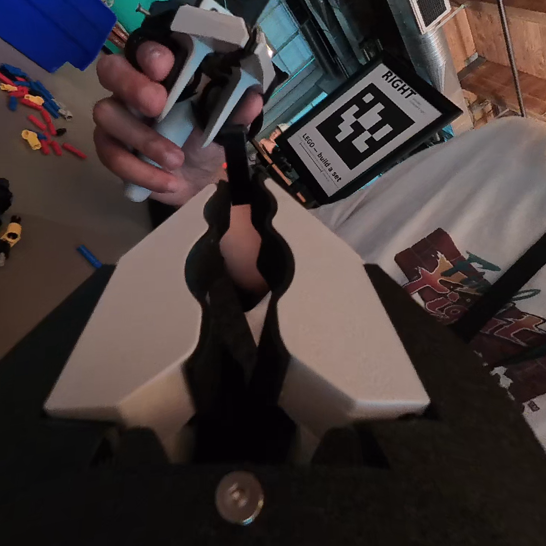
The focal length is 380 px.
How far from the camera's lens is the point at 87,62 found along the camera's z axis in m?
0.405

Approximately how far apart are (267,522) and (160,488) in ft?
0.047

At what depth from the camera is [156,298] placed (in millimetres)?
85

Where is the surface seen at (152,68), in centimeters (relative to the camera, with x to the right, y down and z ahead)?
(-6.3, -10.6, 18.3)

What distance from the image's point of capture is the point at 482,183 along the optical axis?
36.6 centimetres

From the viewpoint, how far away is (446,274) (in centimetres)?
33.9

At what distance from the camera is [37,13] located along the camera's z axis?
0.342 metres

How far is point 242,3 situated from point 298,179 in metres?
0.626

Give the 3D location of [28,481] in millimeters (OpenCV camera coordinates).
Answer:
(-35, 29, 56)

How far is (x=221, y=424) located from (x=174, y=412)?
181 mm

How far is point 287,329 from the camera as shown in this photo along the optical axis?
0.263 ft

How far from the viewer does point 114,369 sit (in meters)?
0.071

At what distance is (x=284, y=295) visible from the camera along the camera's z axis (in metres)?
0.088

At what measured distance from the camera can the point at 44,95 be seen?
1.119 ft

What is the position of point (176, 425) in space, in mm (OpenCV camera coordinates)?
(-18, 27, 73)
